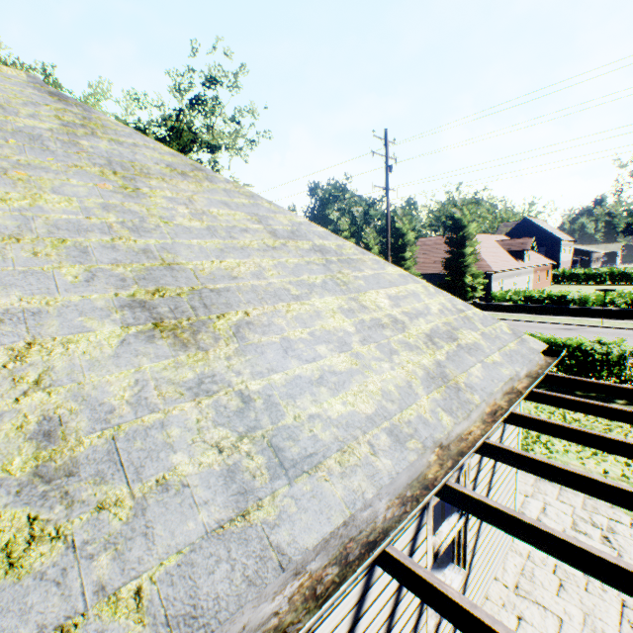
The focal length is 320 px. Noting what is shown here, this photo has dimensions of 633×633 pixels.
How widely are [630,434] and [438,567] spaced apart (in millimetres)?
8154

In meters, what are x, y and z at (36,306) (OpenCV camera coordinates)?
(-1.78, -0.07, 2.01)

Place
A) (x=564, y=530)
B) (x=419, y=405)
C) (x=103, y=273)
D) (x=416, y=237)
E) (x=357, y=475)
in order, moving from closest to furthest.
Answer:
(x=357, y=475) → (x=103, y=273) → (x=419, y=405) → (x=564, y=530) → (x=416, y=237)

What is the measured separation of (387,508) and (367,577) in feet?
2.72

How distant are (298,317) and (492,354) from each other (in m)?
2.66

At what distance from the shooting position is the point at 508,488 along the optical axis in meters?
5.08

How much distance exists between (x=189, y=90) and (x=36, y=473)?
30.8m

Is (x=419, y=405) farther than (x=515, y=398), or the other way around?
(x=515, y=398)

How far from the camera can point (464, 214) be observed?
30.2 meters

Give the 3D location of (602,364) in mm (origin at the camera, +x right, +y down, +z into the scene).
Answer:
(9846, 1649, 10883)

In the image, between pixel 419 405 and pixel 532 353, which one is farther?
pixel 532 353

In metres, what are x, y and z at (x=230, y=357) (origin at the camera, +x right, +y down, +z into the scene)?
(-0.63, 0.30, 2.33)

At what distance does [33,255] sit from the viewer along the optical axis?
90.3 inches

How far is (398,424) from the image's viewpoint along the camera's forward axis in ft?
8.23

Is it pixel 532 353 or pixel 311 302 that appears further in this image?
pixel 532 353

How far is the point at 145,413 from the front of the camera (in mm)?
1799

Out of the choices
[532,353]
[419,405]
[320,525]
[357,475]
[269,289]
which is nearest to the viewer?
[320,525]

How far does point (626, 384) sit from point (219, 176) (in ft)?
49.3

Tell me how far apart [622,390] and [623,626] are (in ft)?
10.4

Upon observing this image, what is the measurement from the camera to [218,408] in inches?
78.6

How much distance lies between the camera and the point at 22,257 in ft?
7.36

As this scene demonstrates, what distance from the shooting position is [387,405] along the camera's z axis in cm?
262

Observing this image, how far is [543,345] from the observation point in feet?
16.2
